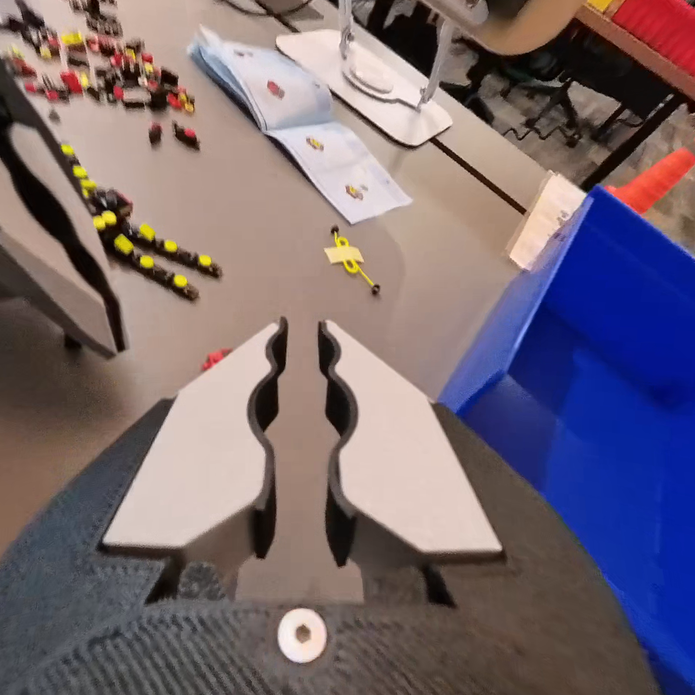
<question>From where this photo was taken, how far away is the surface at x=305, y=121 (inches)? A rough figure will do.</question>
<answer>The camera is 17 inches from the surface at x=305, y=121.</answer>
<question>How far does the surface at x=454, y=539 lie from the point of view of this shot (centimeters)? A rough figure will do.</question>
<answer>It's about 7 centimeters away.</answer>
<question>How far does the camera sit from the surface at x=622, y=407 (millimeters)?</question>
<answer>Depth: 387 millimeters.</answer>
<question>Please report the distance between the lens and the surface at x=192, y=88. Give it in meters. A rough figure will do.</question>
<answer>Close to 0.38 meters.</answer>
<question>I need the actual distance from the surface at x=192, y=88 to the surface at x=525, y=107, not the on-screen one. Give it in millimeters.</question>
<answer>Somewhere around 3583 millimeters.</answer>
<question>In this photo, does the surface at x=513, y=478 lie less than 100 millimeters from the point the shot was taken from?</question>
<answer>yep</answer>
